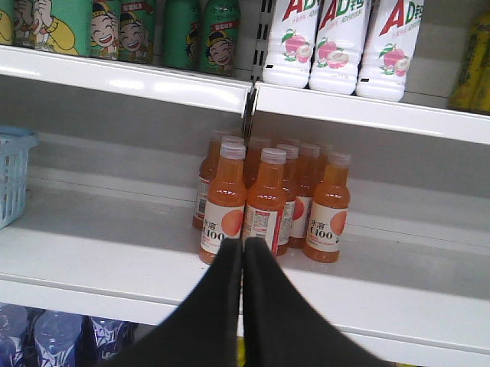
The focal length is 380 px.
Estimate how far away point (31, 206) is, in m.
0.728
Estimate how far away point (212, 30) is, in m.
0.680
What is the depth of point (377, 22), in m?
0.498
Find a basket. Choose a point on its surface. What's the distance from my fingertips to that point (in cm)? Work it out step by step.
Where the fingertips would meet: pixel (244, 266), depth ≈ 12.0 cm
Basket: pixel (16, 139), depth ≈ 60.2 cm
Forward = object depth - fingertip depth = 60.2 - 12.0 = 48.2 cm
Right of the fingertips ≈ -35.6 cm
Down from the fingertips ≈ -8.0 cm
Straight-line distance = √(forward² + right² + down²) = √(48.2² + (-35.6)² + (-8.0)²) = 60.5 cm
